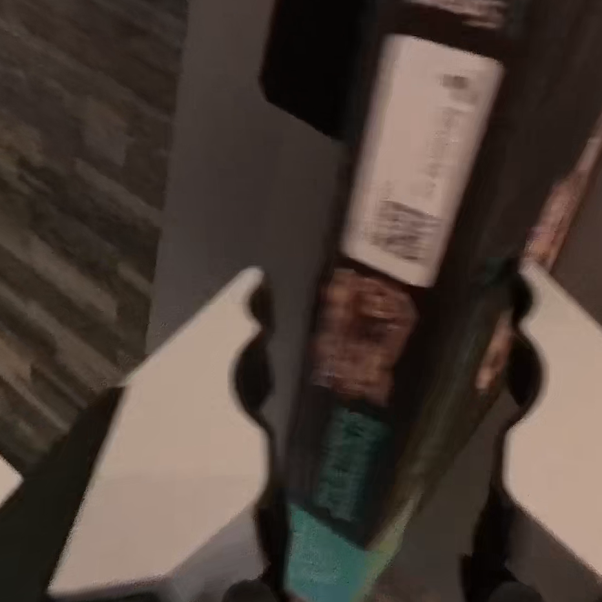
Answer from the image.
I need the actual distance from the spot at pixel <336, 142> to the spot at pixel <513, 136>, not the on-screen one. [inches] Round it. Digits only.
9
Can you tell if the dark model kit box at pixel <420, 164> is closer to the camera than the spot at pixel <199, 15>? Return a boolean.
True
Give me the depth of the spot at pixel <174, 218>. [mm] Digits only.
416
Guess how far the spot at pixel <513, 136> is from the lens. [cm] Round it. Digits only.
9
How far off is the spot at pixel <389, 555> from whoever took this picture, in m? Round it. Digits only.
0.17
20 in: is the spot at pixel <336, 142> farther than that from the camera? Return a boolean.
False
